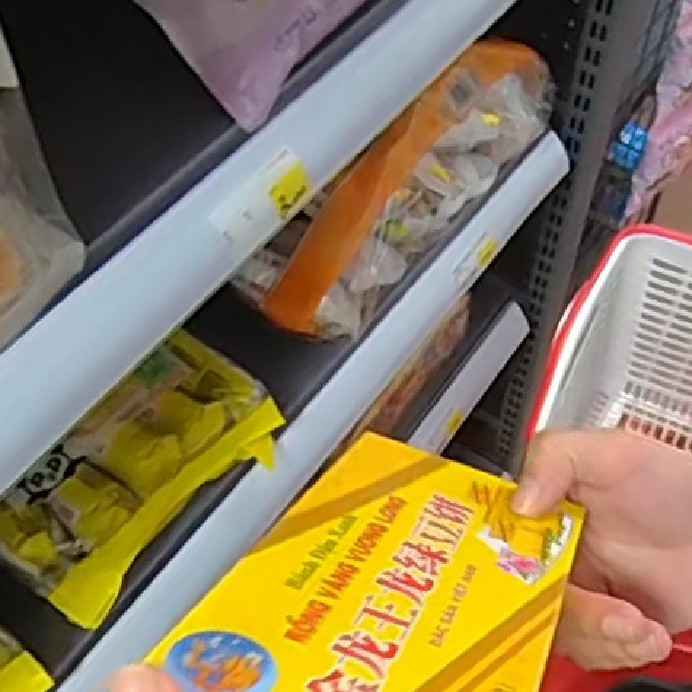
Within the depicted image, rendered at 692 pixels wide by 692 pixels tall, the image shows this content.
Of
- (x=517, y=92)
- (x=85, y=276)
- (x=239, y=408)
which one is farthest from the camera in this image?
(x=517, y=92)

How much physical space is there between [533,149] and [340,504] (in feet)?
1.868

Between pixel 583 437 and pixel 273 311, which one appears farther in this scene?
pixel 273 311

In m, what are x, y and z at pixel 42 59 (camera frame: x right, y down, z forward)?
(-0.135, -0.129, 0.439)

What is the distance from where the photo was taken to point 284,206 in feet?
1.511

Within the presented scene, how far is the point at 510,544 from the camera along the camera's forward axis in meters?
0.290

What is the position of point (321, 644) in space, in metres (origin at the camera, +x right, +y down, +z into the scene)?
(-0.006, 0.073, 0.230)

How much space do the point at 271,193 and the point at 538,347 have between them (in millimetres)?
700

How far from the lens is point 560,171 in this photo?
82.0cm

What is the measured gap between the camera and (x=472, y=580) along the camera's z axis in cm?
26.6

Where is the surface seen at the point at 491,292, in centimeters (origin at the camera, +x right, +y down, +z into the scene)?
(16.0, -5.9, 101.2)

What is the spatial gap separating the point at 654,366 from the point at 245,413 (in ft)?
1.782

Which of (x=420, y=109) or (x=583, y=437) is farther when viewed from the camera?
(x=420, y=109)

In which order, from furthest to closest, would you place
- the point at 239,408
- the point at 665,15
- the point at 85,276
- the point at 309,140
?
the point at 665,15
the point at 239,408
the point at 309,140
the point at 85,276

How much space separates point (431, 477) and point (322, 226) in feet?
1.100

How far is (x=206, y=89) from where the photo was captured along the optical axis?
45.1cm

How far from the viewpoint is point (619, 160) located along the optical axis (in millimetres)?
1158

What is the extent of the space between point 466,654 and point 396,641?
0.059ft

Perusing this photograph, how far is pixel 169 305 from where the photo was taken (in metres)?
0.442

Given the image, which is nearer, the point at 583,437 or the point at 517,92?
the point at 583,437

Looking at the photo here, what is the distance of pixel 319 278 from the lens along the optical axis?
0.636 m

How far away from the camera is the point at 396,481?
316mm

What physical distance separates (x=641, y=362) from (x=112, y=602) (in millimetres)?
634
